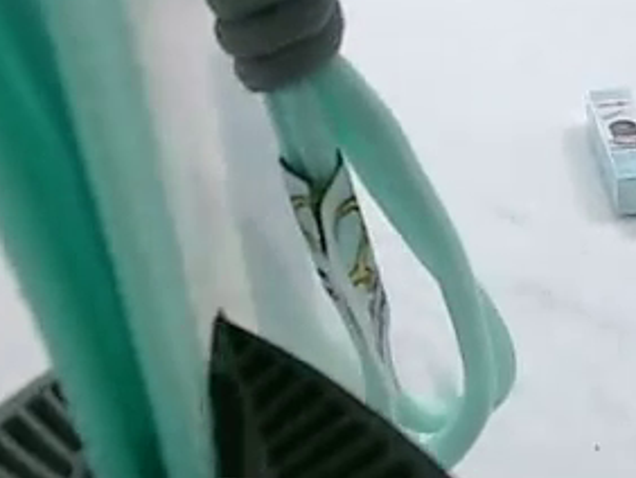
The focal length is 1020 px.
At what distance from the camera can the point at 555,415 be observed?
10.59 inches

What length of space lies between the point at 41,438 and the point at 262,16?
55 millimetres

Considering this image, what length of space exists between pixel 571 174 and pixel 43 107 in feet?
0.875

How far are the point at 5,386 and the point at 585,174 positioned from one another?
0.197 meters

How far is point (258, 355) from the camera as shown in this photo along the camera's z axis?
12.4cm

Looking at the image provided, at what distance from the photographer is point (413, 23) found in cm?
42.8

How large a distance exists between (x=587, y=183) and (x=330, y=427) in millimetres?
238

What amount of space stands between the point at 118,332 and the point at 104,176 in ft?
0.056

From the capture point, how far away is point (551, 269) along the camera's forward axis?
0.308 m

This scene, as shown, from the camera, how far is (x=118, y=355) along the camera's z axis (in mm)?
103

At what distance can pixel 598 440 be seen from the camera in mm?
262

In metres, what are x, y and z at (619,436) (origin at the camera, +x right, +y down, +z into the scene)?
(0.072, 0.047, 0.261)

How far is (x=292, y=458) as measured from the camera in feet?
0.350

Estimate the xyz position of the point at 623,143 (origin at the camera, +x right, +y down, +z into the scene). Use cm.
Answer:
(9.5, -3.0, 32.9)

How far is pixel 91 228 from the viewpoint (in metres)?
0.097

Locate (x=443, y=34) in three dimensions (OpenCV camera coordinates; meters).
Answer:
(0.051, -0.083, 0.416)

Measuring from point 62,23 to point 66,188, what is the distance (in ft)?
0.052

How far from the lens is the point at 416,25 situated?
42.6 cm
